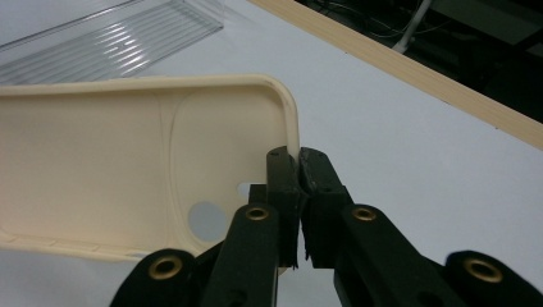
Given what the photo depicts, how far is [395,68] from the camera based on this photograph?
403 mm

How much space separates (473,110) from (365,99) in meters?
0.167

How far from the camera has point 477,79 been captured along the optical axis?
718 millimetres

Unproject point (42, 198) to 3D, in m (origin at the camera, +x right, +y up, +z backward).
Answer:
(-0.101, -0.020, -0.122)

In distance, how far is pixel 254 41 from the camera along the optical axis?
361 millimetres

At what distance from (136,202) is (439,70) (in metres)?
1.733

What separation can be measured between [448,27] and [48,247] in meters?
1.998

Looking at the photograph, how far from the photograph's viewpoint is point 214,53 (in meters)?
0.336

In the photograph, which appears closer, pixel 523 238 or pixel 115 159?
pixel 115 159

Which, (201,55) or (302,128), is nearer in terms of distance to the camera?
(302,128)

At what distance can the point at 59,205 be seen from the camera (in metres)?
0.120

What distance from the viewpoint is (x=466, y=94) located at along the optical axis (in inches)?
15.40

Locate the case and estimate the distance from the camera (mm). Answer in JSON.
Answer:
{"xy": [115, 154], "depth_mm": 105}

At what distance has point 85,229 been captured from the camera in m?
0.119

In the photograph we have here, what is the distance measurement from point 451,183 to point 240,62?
0.262m

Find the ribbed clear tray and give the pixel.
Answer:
[128,44]

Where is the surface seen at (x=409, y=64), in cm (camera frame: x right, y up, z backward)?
(20.7, 13.3, -41.4)

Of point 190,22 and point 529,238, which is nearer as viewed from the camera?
point 529,238

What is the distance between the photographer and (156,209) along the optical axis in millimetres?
108
